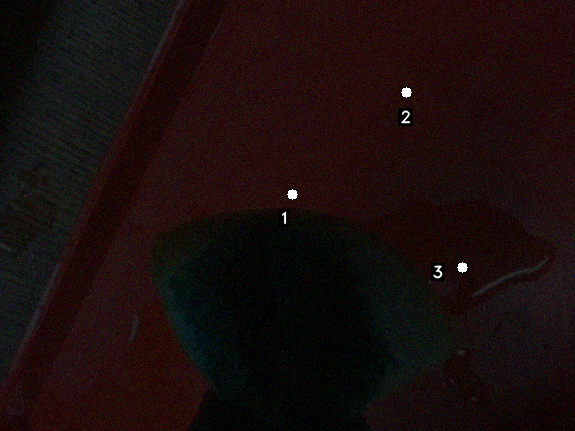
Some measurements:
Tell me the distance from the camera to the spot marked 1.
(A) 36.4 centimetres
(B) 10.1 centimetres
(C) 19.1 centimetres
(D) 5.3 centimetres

C

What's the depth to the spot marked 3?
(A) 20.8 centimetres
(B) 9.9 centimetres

A

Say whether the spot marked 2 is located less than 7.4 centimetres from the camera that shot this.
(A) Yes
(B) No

B

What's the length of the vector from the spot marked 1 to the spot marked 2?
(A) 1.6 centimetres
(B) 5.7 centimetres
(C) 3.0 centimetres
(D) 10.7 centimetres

B

